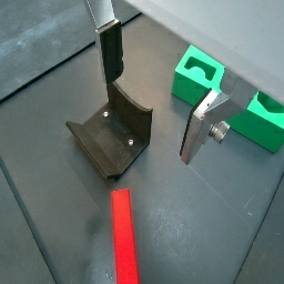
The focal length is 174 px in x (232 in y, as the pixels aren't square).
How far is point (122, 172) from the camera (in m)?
0.312
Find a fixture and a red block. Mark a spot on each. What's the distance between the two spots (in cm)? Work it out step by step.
Fixture: pixel (113, 134), depth ≈ 34.4 cm
Red block: pixel (125, 236), depth ≈ 20.9 cm
Offset across the image ≈ 10.3 cm
Depth offset = 34.4 - 20.9 = 13.5 cm
Straight-line distance = √(offset across the image² + depth offset²) = √(10.3² + 13.5²) = 17.0 cm
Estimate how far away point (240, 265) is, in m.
0.252
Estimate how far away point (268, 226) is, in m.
0.262
